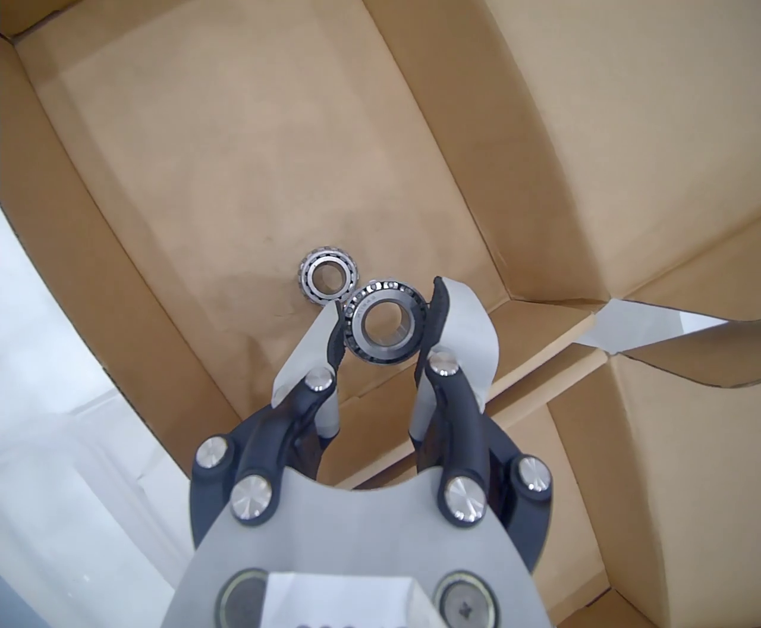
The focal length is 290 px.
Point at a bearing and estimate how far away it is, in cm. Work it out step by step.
Location: (384, 354)
Edge pixels: (385, 280), (385, 364)
Span in the image = 364 − 280 = 84 px
Physical span ≈ 3.6 cm
Depth = focal length × physical span ÷ span in the image = 290 × 3.6 ÷ 84 = 12.4 cm
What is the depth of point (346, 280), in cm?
17.1
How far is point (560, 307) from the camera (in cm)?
15.8
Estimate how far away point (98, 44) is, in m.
0.145
